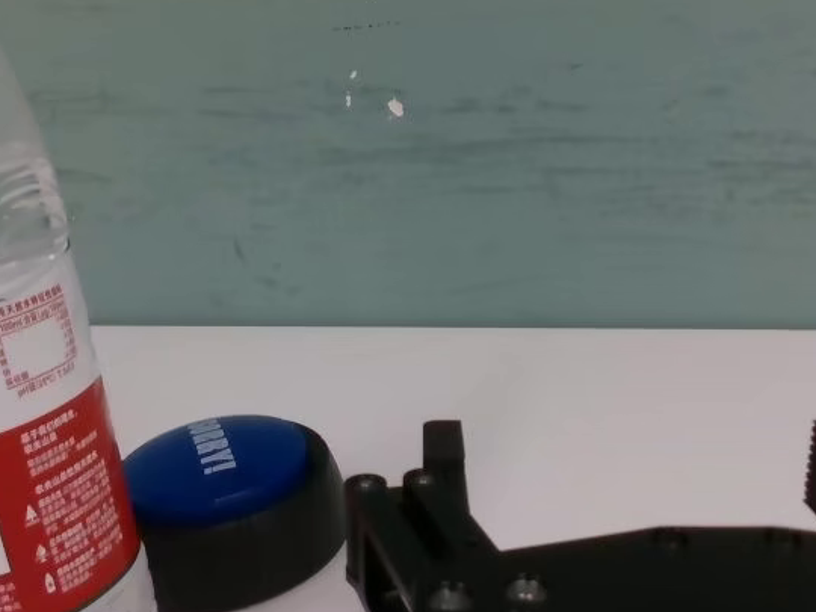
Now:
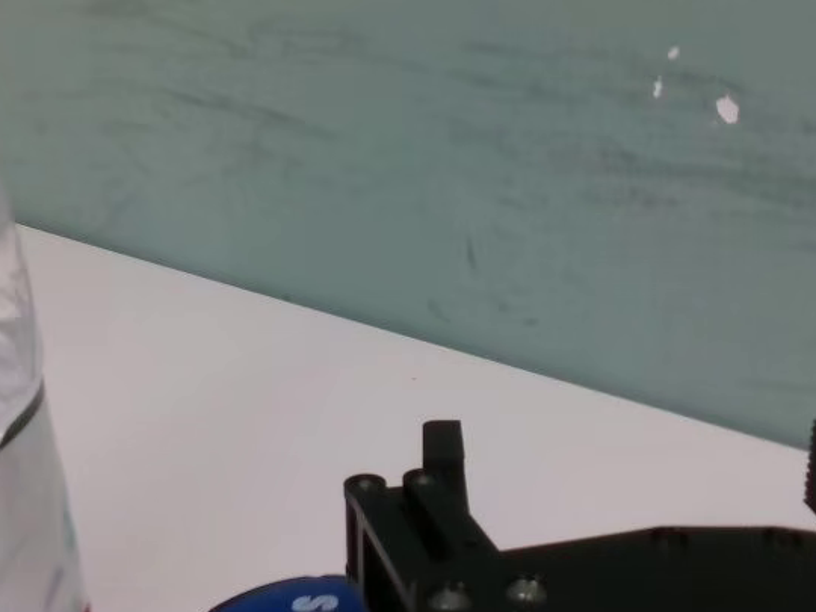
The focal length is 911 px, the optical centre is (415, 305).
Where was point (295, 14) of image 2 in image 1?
[56, 86]
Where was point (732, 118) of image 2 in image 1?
[400, 112]
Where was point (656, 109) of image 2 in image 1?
[350, 115]
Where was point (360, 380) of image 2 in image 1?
[170, 358]
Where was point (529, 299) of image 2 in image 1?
[289, 272]
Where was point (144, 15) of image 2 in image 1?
out of view
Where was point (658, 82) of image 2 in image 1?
[348, 96]
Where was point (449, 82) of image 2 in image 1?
[196, 119]
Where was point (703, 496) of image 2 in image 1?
[435, 363]
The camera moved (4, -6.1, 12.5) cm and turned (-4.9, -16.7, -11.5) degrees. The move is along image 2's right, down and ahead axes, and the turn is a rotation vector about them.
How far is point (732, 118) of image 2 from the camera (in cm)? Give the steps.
Same point in image 1: (400, 112)
Lens distortion: small
Corrected for the turn = (400, 112) rotated by (4.9, 16.7, 11.5) degrees = (724, 47)
Shift in y = 47 - 118 = -71 px
Pixels from centre = 47 - 305 = -258 px
Depth = (focal length · move down - pixels from centre · move ahead) / shift = (911 · (-6.1) - (-258) · 12.5) / (-71) = (-5557.1 - (-3225)) / (-71) = -2332.1 / (-71) = 32.8 cm
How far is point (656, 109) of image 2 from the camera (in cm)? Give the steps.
Same point in image 1: (350, 115)
Lens distortion: small
Corrected for the turn = (350, 115) rotated by (4.9, 16.7, 11.5) degrees = (669, 43)
Shift in y = 43 - 109 = -66 px
Pixels from centre = 43 - 305 = -262 px
Depth = (focal length · move down - pixels from centre · move ahead) / shift = (911 · (-6.1) - (-262) · 12.5) / (-66) = (-5557.1 - (-3275)) / (-66) = -2282.1 / (-66) = 34.6 cm
